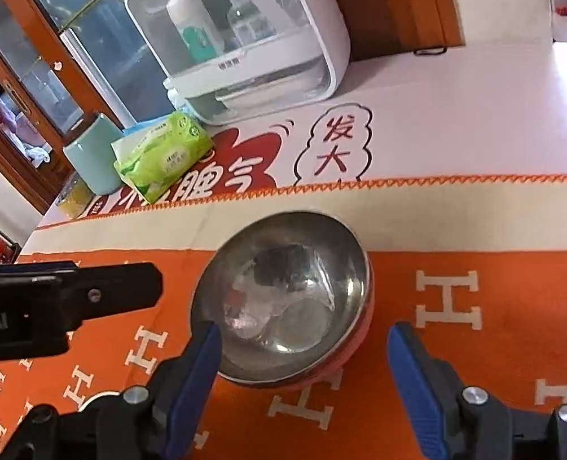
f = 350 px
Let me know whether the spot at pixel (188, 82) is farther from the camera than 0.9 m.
no
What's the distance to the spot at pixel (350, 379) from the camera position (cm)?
20.8 cm
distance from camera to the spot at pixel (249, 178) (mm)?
404 mm
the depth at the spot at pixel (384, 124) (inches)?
14.4 in
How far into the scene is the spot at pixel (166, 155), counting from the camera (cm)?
44.7 cm
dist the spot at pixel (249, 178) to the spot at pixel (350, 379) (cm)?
26.6 cm
